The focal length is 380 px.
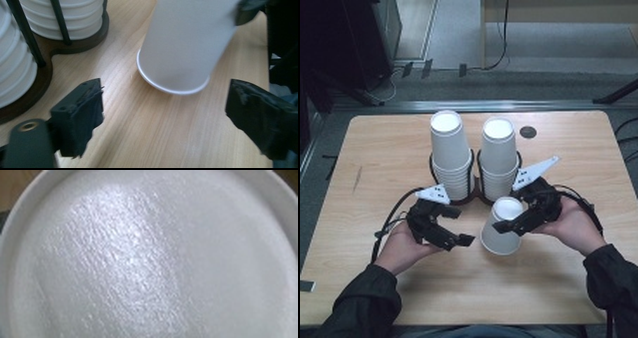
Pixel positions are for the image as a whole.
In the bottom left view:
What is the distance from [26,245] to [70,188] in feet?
0.050

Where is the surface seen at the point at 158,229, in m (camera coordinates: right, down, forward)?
(0.002, -0.005, 0.080)

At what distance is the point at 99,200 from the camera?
0.080 meters

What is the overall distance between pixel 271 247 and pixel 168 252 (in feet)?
0.070

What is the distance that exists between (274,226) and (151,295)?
3.0 cm

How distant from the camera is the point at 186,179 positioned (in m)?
0.082

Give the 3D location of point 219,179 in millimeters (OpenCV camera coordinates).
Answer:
(15, -16, 83)

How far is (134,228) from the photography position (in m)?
0.079

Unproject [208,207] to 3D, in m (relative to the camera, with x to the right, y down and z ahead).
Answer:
(0.013, -0.010, 0.082)

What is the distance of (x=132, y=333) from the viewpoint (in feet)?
0.242

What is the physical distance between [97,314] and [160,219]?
0.077 feet

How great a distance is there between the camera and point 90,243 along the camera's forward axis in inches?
3.06

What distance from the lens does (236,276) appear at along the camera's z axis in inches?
3.10

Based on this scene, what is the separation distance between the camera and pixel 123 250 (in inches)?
3.07

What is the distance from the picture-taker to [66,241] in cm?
7.7

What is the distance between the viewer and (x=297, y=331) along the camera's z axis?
0.251 ft
